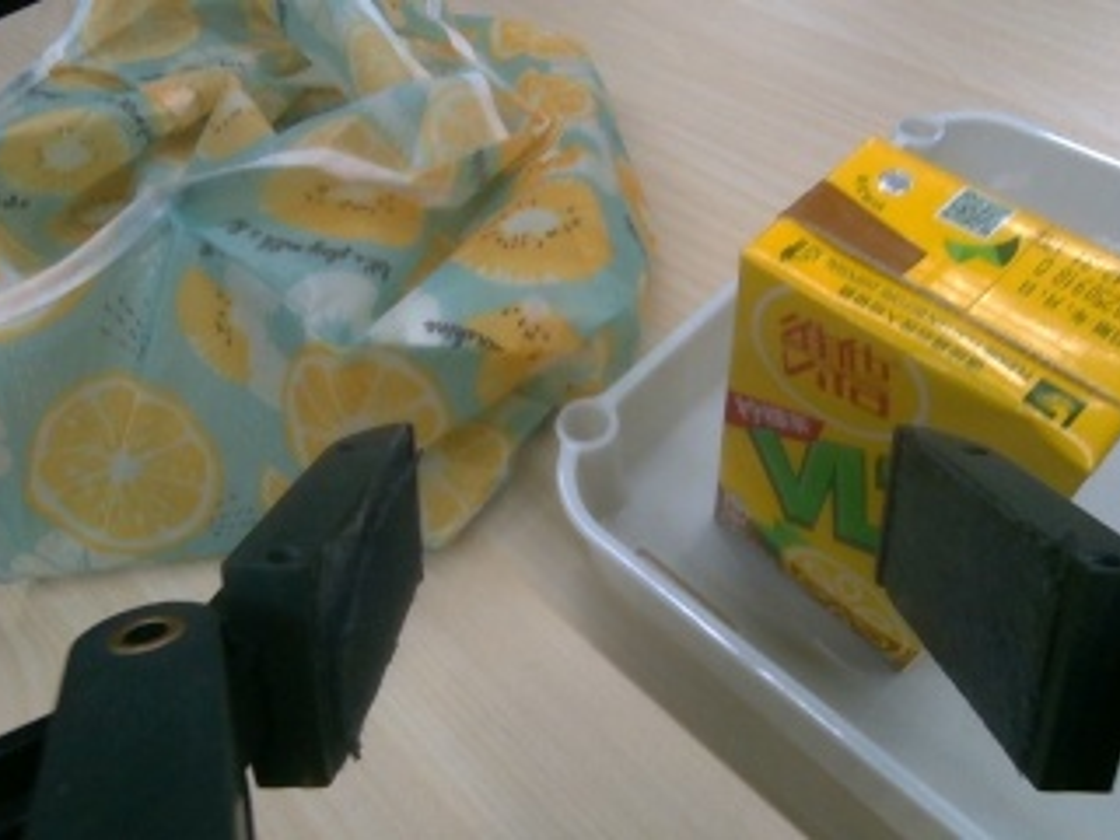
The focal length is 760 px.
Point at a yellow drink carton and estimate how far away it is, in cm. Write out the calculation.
Position in the image: (932, 313)
Endpoints: (759, 239), (1064, 491)
Apparent size = √((1064 − 759)² + (491 − 239)²) = 396 px
Actual size ≈ 6.1 cm
Distance from the camera = focal length × actual size ÷ apparent size = 760 × 6.1 ÷ 396 = 11.7 cm
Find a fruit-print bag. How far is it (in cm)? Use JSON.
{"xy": [267, 236], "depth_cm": 19.3}
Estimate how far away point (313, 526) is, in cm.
7.3
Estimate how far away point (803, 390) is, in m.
0.14
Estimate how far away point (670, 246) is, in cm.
28.9
